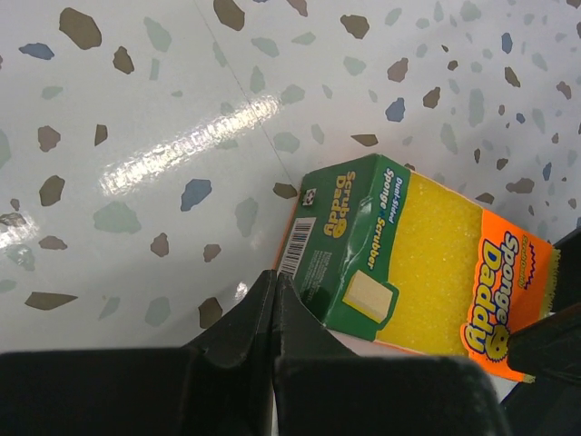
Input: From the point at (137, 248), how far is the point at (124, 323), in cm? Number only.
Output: 3.5
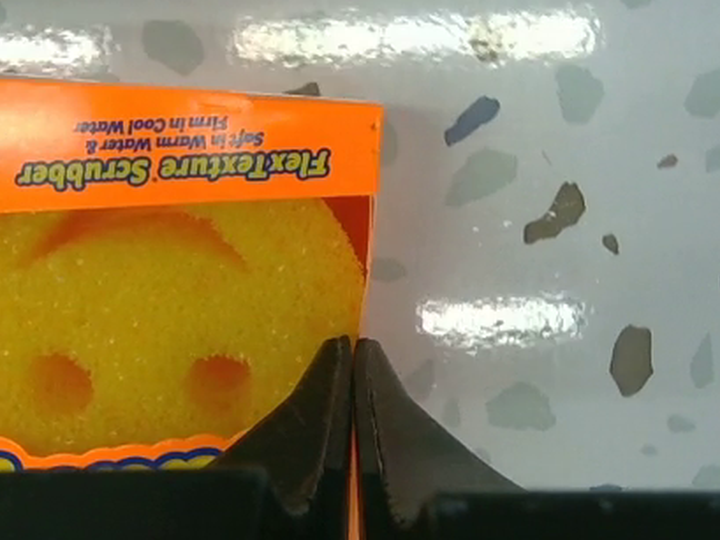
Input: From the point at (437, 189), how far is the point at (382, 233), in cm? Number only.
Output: 1.8
